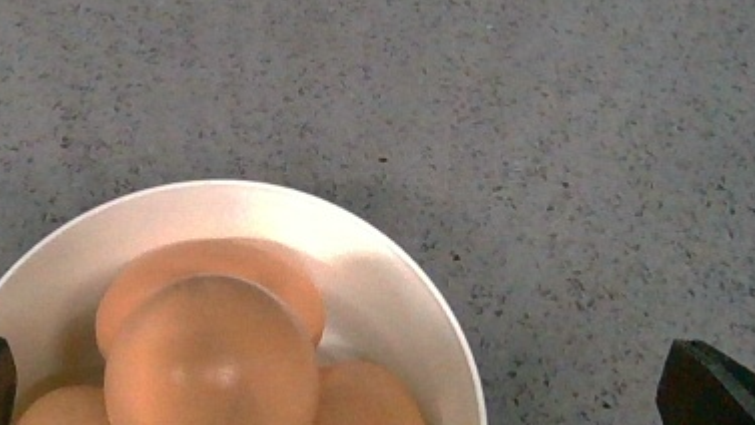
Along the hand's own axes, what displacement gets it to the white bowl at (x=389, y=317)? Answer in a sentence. Go 0.024 m to the right, 0.057 m down and 0.078 m forward.
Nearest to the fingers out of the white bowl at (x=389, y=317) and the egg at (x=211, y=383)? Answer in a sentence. The egg is the nearer one.
